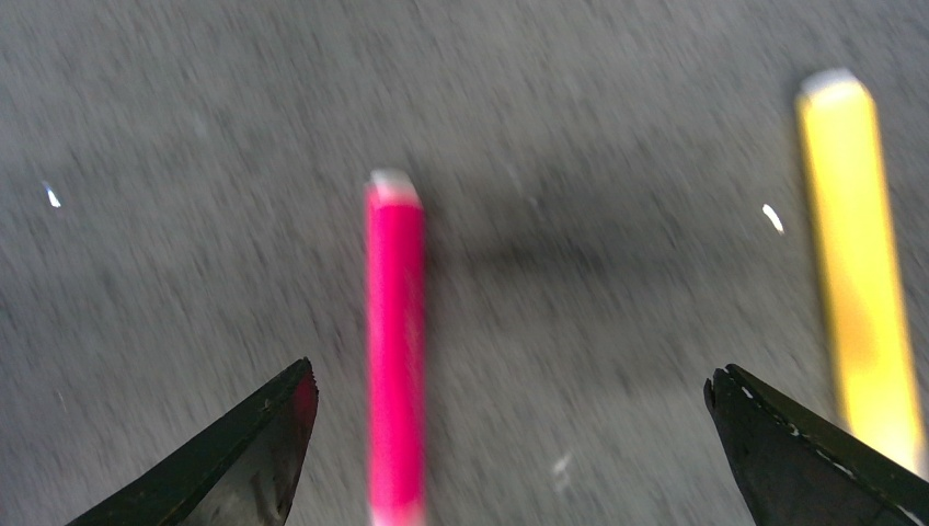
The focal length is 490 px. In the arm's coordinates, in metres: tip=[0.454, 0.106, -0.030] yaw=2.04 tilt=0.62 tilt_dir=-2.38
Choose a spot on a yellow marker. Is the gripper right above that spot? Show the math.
Yellow marker: pixel (859, 269)
Going straight down, the gripper lands at: (526, 352)
Error right in the picture ≈ 0.097 m
Error up in the picture ≈ 0.027 m
Picture right, in the arm's axes = (cos(yaw), sin(yaw)) = (cos(2.04), sin(2.04)) = (-0.452, 0.892)
Picture up, in the arm's axes = (-sin(yaw), cos(yaw)) = (-0.892, -0.452)
Move = error right · picture right + error up · picture up = 0.097 · (-0.452, 0.892) + 0.027 · (-0.892, -0.452) = (-0.068, 0.074) m
Goal = tip + move = (0.454, 0.106) + (-0.068, 0.074) = (0.386, 0.180) m
Distance to move = √((-0.068)² + 0.074²) = 0.100 m
Lined up (within 0.02 m)? 0.100 ≥ 0.02, so no
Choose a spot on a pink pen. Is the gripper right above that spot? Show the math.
Pink pen: pixel (394, 208)
Going straight down, the gripper lands at: (526, 352)
Error right in the picture ≈ -0.041 m
Error up in the picture ≈ 0.045 m
Picture right, in the arm's axes = (cos(yaw), sin(yaw)) = (cos(2.04), sin(2.04)) = (-0.452, 0.892)
Picture up, in the arm's axes = (-sin(yaw), cos(yaw)) = (-0.892, -0.452)
Move = error right · picture right + error up · picture up = -0.041 · (-0.452, 0.892) + 0.045 · (-0.892, -0.452) = (-0.022, -0.057) m
Goal = tip + move = (0.454, 0.106) + (-0.022, -0.057) = (0.432, 0.049) m
Distance to move = √((-0.022)² + (-0.057)²) = 0.061 m
Lined up (within 0.02 m)? 0.061 ≥ 0.02, so no
